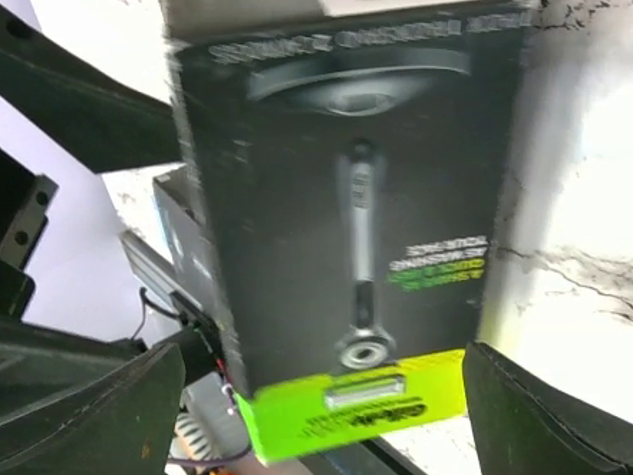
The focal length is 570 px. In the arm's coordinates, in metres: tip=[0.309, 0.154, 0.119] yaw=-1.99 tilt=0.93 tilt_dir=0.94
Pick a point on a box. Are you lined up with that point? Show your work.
Box: at (345, 98)
Going straight down, the gripper lands at: (561, 217)
Offset right in the image ≈ -0.032 m
Offset up in the image ≈ 0.050 m
Image right, in the arm's axes = (cos(yaw), sin(yaw)) = (cos(-1.99), sin(-1.99)) = (-0.407, -0.913)
Image up, in the arm's axes = (-sin(yaw), cos(yaw)) = (0.913, -0.407)
Move = offset right × image right + offset up × image up = -0.032 × (-0.407, -0.913) + 0.050 × (0.913, -0.407) = (0.059, 0.009) m
New position = tip + move = (0.309, 0.154) + (0.059, 0.009) = (0.368, 0.163) m
Length of the move = √(0.059² + 0.009²) = 0.060 m
Lined up (within 0.02 m)? 0.060 ≥ 0.02, so no
